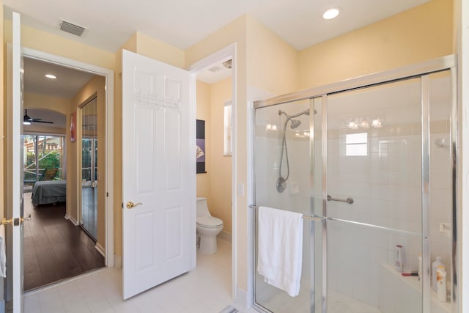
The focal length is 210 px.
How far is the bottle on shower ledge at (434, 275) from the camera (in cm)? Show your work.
Edge pixels: (437, 256), (436, 290)
True size ≈ 21.0 cm
Apparent size = √((437 − 436)² + (290 − 256)²) = 34 px
Distance = focal length × true size ÷ apparent size = 210 × 21.0 ÷ 34 = 129.7 cm
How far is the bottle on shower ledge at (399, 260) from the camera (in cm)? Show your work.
Edge pixels: (399, 244), (399, 271)
True size ≈ 20.9 cm
Apparent size = 271 − 244 = 27 px
Distance = focal length × true size ÷ apparent size = 210 × 20.9 ÷ 27 = 162.6 cm
